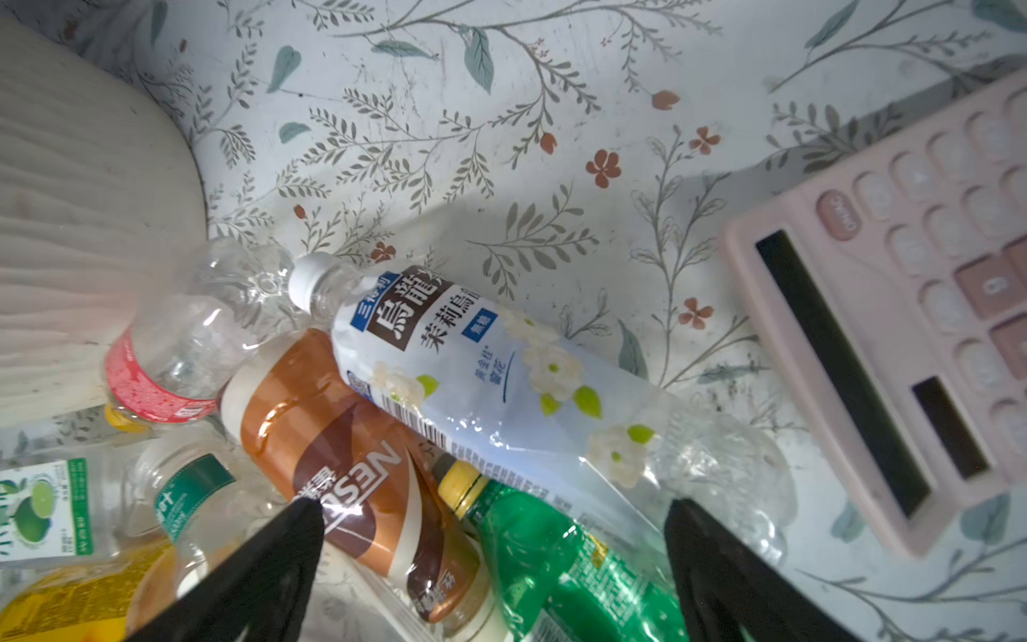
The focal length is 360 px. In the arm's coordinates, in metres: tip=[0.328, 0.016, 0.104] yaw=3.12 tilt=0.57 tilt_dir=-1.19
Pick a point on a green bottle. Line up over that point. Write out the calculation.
Green bottle: at (555, 560)
Where the gripper would land: (514, 471)
Gap right in the image ≈ 0.011 m
Gap up in the image ≈ -0.050 m
Image right, in the arm's axes = (cos(yaw), sin(yaw)) = (cos(3.12), sin(3.12)) = (-1.000, 0.022)
Image up, in the arm's axes = (-sin(yaw), cos(yaw)) = (-0.022, -1.000)
Move = gap right * image right + gap up * image up = 0.011 * (-1.000, 0.022) + (-0.050) * (-0.022, -1.000) = (-0.010, 0.050) m
Target = tip + move = (0.328, 0.016) + (-0.010, 0.050) = (0.318, 0.066) m
Distance to move = sqrt((-0.010)^2 + 0.050^2) = 0.051 m
Lined up before the move (within 0.02 m)? 0.051 >= 0.02, so no
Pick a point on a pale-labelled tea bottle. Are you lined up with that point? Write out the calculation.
Pale-labelled tea bottle: at (488, 377)
Where the gripper would land: (514, 471)
Gap right in the image ≈ -0.009 m
Gap up in the image ≈ 0.031 m
Image right, in the arm's axes = (cos(yaw), sin(yaw)) = (cos(3.12), sin(3.12)) = (-1.000, 0.022)
Image up, in the arm's axes = (-sin(yaw), cos(yaw)) = (-0.022, -1.000)
Move = gap right * image right + gap up * image up = -0.009 * (-1.000, 0.022) + 0.031 * (-0.022, -1.000) = (0.008, -0.031) m
Target = tip + move = (0.328, 0.016) + (0.008, -0.031) = (0.336, -0.015) m
Distance to move = sqrt(0.008^2 + (-0.031)^2) = 0.032 m
Lined up (within 0.02 m)? 0.032 >= 0.02, so no
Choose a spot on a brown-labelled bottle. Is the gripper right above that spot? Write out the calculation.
Brown-labelled bottle: at (356, 472)
Where the gripper would land: (514, 471)
Gap right in the image ≈ -0.069 m
Gap up in the image ≈ -0.008 m
Image right, in the arm's axes = (cos(yaw), sin(yaw)) = (cos(3.12), sin(3.12)) = (-1.000, 0.022)
Image up, in the arm's axes = (-sin(yaw), cos(yaw)) = (-0.022, -1.000)
Move = gap right * image right + gap up * image up = -0.069 * (-1.000, 0.022) + (-0.008) * (-0.022, -1.000) = (0.069, 0.006) m
Target = tip + move = (0.328, 0.016) + (0.069, 0.006) = (0.397, 0.022) m
Distance to move = sqrt(0.069^2 + 0.006^2) = 0.069 m
Lined up (within 0.02 m)? 0.069 >= 0.02, so no
